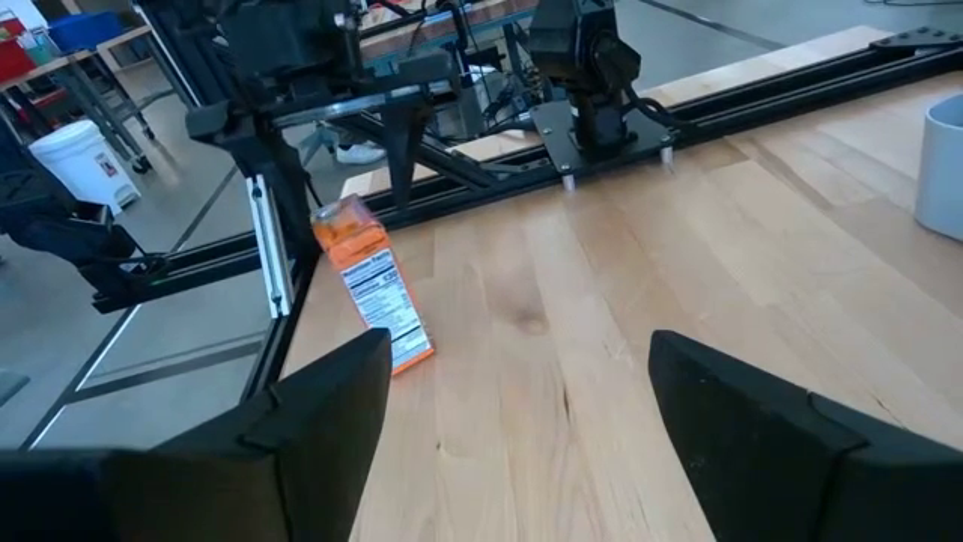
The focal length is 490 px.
1. Side of the grey bin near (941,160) with respect to the end effector: left or right?
right
2. How far must you still advance to be level with the orange box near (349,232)? Measure in centimeters. Number only.
21.2
3. In the end effector frame, what up/down move lines me up with the grey bin? Measure in centimeters.
up by 1.0
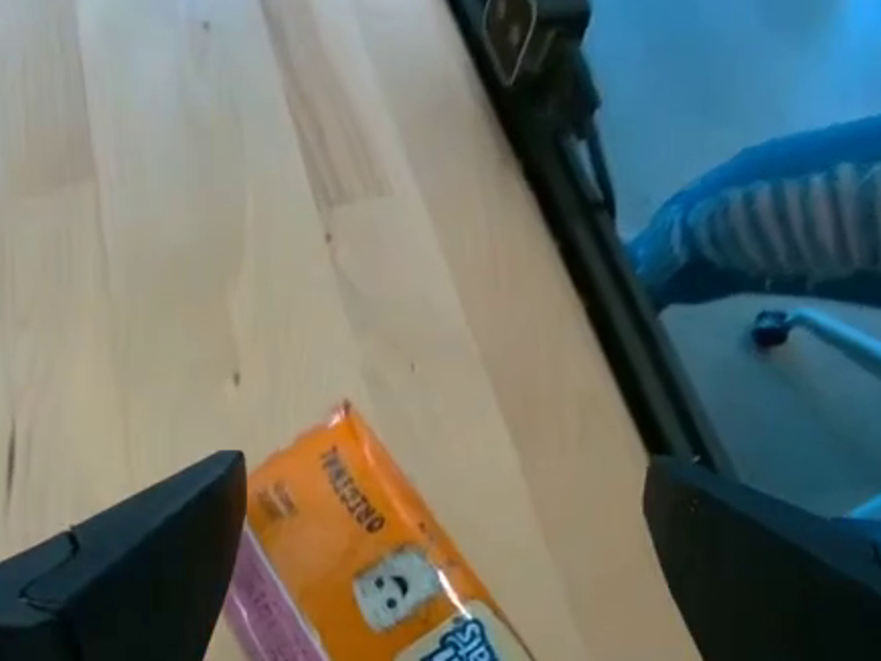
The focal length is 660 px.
4. Side of the orange packet with respect to the end effector: left or right?
left
5. In the end effector frame, what up/down move lines me up with the orange packet? Measure in centimeters.
down by 2.3
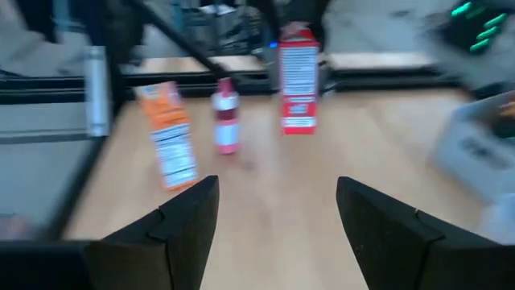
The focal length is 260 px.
6. Side of the orange carton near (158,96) with respect to the end effector: left or right?
left
7. In the end effector frame, what up/down move lines me up with the orange carton? Measure in centimeters.
up by 0.1
